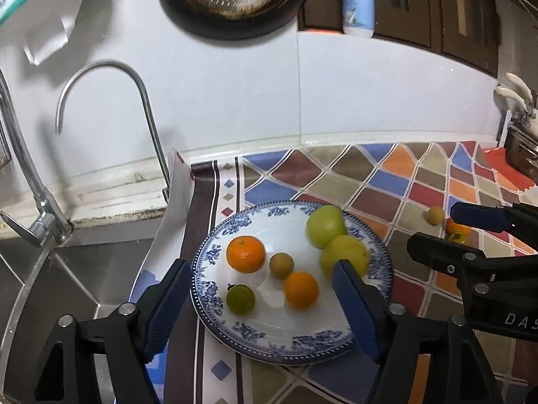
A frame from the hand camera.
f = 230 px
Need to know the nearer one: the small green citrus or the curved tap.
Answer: the small green citrus
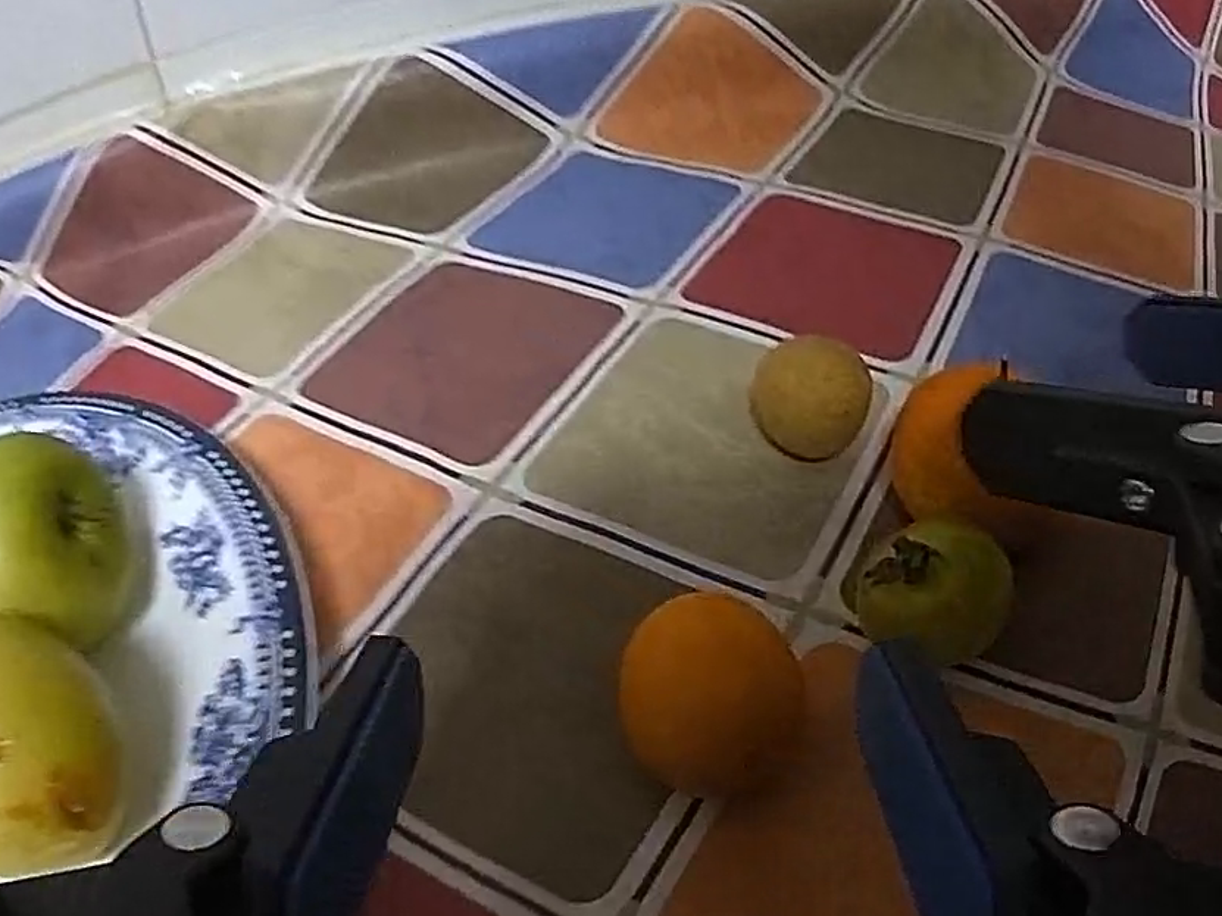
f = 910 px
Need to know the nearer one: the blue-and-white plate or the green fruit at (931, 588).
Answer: the green fruit
